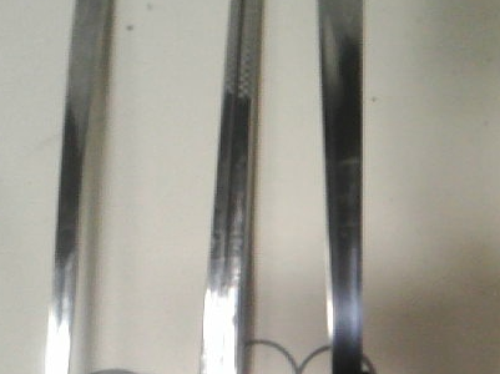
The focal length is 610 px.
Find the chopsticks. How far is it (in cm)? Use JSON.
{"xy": [228, 273], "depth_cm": 17.0}
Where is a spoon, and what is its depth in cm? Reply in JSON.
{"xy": [344, 211], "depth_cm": 10.6}
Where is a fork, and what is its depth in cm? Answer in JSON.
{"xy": [65, 297], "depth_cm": 17.9}
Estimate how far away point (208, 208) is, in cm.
17.0
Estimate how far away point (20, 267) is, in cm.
18.0
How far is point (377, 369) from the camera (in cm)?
16.5
